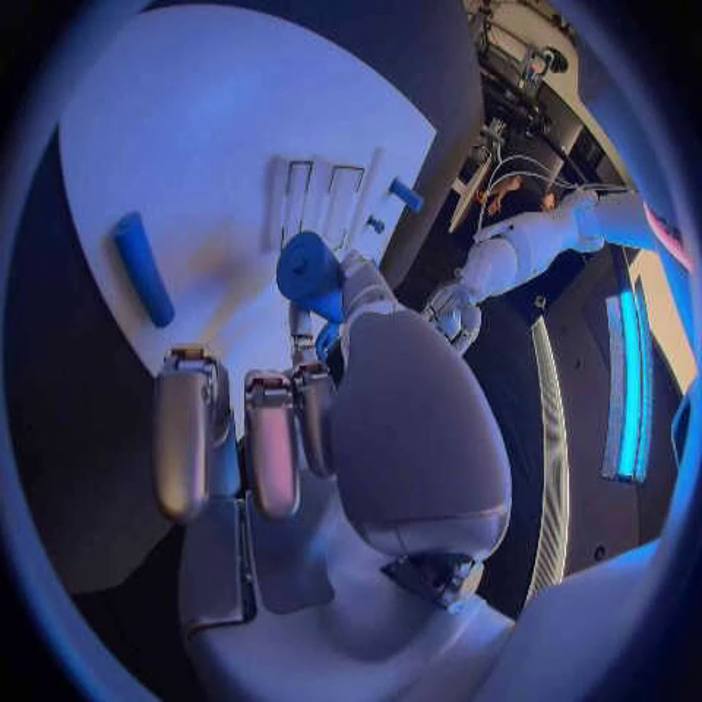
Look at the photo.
**Question:** Report the depth value at the spot at (196, 192).
1: 4.5 inches 2: 1.0 inches 3: 2.8 inches 4: 1.7 inches
**Answer:** 3

**Question:** What's the depth of the spot at (193, 233) in this frame?
1: 3.2 inches 2: 5.2 inches 3: 8.3 inches 4: 2.0 inches
**Answer:** 1

**Question:** The spot at (313, 174) is how far from the camera?
1: 4.4 inches 2: 9.6 inches
**Answer:** 1

**Question:** whats closer to the camera the spot at (495, 347) or the spot at (249, 183)
1: the spot at (495, 347) 2: the spot at (249, 183)
**Answer:** 2

